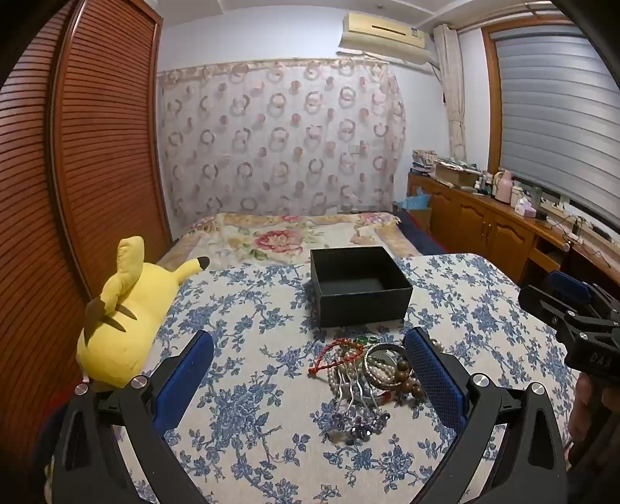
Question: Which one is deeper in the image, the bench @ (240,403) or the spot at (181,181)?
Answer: The spot at (181,181), by depth.

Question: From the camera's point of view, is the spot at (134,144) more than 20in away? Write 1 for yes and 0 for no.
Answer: 1

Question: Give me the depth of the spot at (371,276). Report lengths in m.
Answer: I'd estimate 0.420m.

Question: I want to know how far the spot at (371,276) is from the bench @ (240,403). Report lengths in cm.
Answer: About 30.2cm.

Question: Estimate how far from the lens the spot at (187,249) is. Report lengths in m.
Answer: I'd say 1.067m.

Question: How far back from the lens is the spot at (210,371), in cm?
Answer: About 25.1cm.

